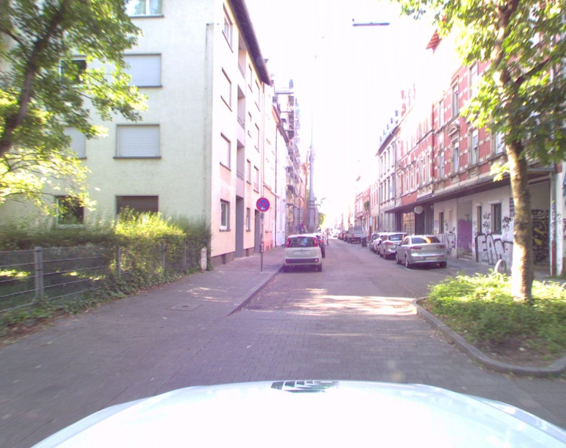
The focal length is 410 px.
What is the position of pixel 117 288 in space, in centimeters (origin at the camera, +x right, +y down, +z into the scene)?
(-348, 135, 887)

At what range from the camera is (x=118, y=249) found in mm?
9117

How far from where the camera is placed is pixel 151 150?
16.5 metres

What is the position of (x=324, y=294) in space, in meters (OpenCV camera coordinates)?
(1.06, 1.77, 10.65)

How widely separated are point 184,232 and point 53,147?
4546 millimetres

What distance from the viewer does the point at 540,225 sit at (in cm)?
1614

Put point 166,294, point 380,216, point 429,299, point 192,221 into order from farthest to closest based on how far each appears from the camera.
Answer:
point 380,216 → point 192,221 → point 166,294 → point 429,299

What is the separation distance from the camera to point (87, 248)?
8.20 meters

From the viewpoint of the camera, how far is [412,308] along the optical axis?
795 cm

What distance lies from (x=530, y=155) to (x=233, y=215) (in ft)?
49.4

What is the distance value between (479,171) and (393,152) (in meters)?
26.1

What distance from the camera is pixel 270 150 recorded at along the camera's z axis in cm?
3274

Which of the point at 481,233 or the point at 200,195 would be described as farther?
the point at 481,233

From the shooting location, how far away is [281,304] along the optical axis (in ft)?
30.3

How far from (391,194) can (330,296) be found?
125 feet

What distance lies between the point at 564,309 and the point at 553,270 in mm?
7899

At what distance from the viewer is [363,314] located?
7781 mm

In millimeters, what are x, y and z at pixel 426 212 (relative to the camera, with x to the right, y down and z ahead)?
(10148, -775, 28943)

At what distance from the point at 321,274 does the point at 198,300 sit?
23.8 feet

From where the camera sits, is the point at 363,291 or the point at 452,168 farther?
the point at 452,168

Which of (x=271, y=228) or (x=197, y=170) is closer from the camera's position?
(x=197, y=170)

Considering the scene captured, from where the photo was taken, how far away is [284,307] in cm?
887

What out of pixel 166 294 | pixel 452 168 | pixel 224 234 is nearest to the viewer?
pixel 166 294
